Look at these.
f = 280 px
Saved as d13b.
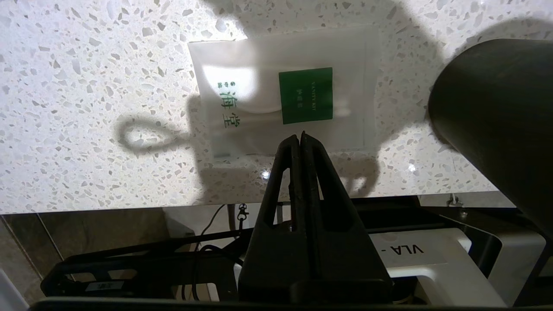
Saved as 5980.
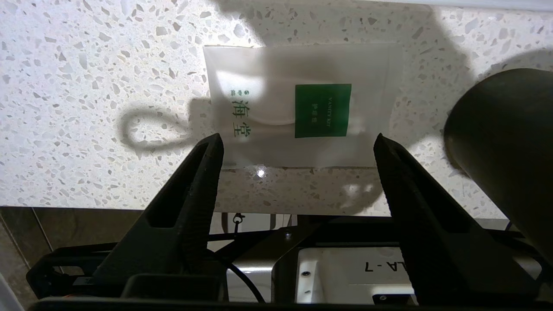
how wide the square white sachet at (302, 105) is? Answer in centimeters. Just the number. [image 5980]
6.7
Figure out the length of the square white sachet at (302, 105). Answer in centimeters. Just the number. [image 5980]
9.6
